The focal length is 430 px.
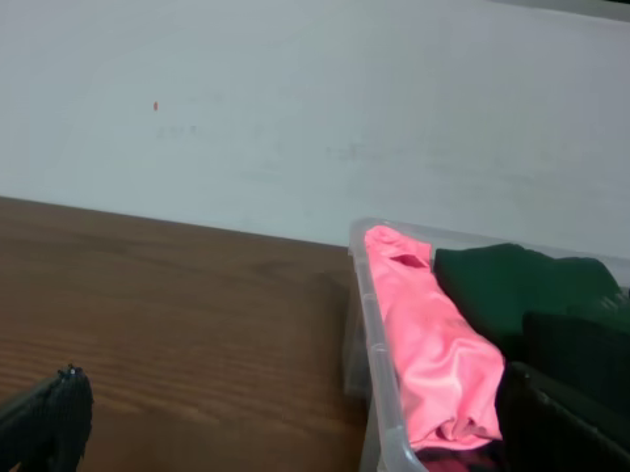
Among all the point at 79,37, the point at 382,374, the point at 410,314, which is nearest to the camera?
the point at 382,374

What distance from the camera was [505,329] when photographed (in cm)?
29.1

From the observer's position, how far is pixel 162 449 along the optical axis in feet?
0.98

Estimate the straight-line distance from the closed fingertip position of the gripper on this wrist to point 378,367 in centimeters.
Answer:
13.6

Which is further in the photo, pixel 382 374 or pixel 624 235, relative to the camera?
pixel 624 235

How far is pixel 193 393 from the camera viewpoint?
350mm

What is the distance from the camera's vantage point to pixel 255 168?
0.61 m

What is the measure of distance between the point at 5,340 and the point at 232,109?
379 mm

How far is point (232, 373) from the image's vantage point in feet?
1.25

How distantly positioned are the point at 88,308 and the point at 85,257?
11.0 cm

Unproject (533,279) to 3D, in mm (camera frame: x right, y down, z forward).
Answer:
(170, 35, 345)

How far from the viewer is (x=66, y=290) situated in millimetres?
440

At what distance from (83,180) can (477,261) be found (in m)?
0.55

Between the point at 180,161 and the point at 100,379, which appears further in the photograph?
the point at 180,161

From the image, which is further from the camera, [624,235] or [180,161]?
[624,235]

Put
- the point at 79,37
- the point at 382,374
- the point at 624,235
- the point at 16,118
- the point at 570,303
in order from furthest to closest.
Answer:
the point at 624,235 → the point at 16,118 → the point at 79,37 → the point at 570,303 → the point at 382,374

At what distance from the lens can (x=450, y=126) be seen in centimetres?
59.2

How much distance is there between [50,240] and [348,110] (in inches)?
16.81

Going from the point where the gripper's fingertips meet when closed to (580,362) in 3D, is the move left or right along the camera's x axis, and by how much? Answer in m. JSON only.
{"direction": "right", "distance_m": 0.149}

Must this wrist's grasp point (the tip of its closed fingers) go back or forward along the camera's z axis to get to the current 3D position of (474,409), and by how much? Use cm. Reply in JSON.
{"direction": "forward", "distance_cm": 15.9}

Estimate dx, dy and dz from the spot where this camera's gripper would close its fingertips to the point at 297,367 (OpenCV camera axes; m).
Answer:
(-0.010, 0.091, 0.309)

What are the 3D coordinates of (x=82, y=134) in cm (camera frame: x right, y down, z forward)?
(-33.2, -14.5, 58.2)

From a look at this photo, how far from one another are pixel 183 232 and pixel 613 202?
2.056 ft

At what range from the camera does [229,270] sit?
1.772 feet

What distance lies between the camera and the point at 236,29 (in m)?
0.54

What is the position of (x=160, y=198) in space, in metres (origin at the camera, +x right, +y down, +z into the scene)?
(-0.231, -0.056, 0.622)

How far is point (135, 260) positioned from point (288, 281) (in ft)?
0.63
